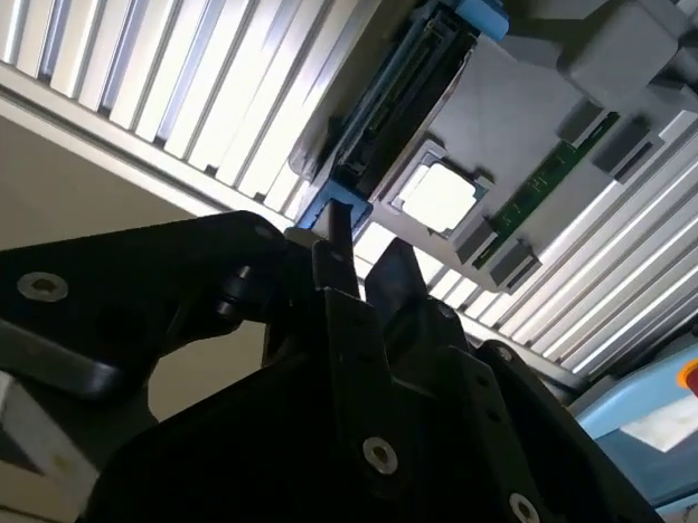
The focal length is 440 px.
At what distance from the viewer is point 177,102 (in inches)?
11.93

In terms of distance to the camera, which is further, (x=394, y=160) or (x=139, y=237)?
(x=394, y=160)

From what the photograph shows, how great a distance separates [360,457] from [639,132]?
1.045 ft

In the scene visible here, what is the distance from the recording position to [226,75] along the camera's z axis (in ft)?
0.966

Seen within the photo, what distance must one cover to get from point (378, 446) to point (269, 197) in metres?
0.292

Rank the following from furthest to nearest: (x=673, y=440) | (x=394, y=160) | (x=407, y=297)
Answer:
(x=673, y=440) → (x=394, y=160) → (x=407, y=297)

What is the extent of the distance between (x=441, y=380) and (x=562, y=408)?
0.103 feet

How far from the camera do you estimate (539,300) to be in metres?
0.386

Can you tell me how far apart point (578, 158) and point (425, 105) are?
18.2cm

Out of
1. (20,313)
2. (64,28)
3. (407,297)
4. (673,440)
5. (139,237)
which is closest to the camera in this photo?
(20,313)

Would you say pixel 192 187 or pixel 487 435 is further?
pixel 192 187

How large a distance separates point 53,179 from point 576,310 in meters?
0.443

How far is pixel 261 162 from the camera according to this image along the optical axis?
325mm

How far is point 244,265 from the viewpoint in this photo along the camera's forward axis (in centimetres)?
9.7

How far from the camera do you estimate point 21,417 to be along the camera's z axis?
0.199 ft

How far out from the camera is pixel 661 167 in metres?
0.326

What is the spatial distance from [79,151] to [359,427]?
13.33 inches

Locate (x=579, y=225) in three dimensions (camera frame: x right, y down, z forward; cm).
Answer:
(18.3, -2.9, 34.9)

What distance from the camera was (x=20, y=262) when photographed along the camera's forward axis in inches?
2.67

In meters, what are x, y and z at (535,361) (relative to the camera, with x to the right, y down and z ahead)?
(0.179, 0.097, 0.423)

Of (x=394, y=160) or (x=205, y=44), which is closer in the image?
(x=394, y=160)

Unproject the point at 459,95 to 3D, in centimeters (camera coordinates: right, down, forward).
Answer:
(7.3, -11.0, 29.3)

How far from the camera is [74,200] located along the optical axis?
340 millimetres
